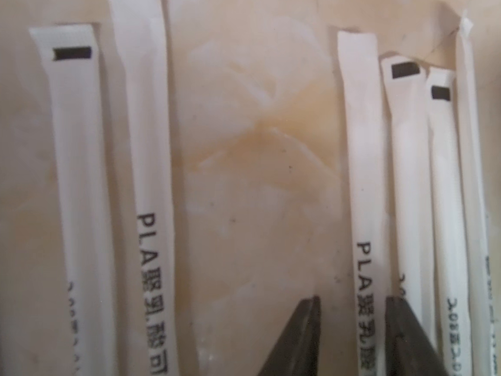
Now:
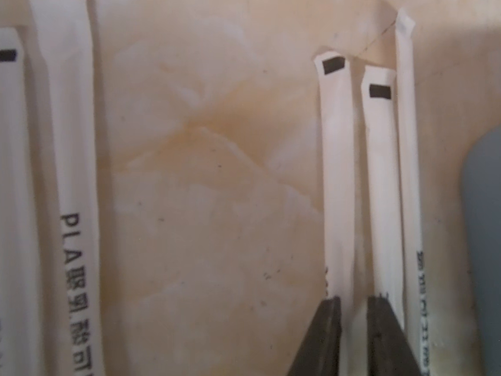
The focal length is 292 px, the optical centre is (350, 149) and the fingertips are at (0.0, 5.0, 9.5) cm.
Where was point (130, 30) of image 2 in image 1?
[202, 29]
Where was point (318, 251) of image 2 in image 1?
[388, 255]
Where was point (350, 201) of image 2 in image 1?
[419, 205]
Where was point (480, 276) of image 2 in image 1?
out of view
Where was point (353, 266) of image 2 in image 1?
[421, 271]
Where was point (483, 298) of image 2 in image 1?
out of view
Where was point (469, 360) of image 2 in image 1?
out of view
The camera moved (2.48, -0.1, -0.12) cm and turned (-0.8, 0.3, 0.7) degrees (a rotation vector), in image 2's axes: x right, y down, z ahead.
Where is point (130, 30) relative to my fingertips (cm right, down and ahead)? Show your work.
In image 1: (202, 29)
Lens distortion: small
Without the rotation = (202, 29) rotated by (0.8, -0.3, -0.7) degrees = (198, 26)
Parallax in x = 198 - 130 = 68 px
Pixels from centre = 198 - 350 = -152 px
Depth = (focal length × move right - pixels from centre × move ahead) / parallax = (292 × 2.48 - (-152) × (-0.12)) / 68 = (724.16 - 18.24) / 68 = 705.92 / 68 = 10.4 cm
Right of the camera ≈ -7.9 cm
Down from the camera ≈ -4.0 cm
Offset = (right, down, depth) - fingertips = (-7.9, -4.0, 10.4) - (0.0, 5.0, 9.5) = (-7.9, -9.0, 0.9) cm
Would the fingertips close on that exact spot? no
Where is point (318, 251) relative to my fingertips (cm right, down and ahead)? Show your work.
In image 1: (388, 255)
Lens distortion: small
Without the rotation = (388, 255) rotated by (0.8, -0.3, -0.7) degrees = (388, 250)
Parallax in x = 388 - 318 = 70 px
Pixels from centre = 388 - 350 = 38 px
Depth = (focal length × move right - pixels from centre × move ahead) / parallax = (292 × 2.48 - 38 × (-0.12)) / 70 = (724.16 - (-4.56)) / 70 = 728.72 / 70 = 10.4 cm
Right of the camera ≈ -1.2 cm
Down from the camera ≈ 3.4 cm
Offset = (right, down, depth) - fingertips = (-1.2, 3.4, 10.4) - (0.0, 5.0, 9.5) = (-1.2, -1.6, 0.9) cm
Would the fingertips close on that exact spot? no
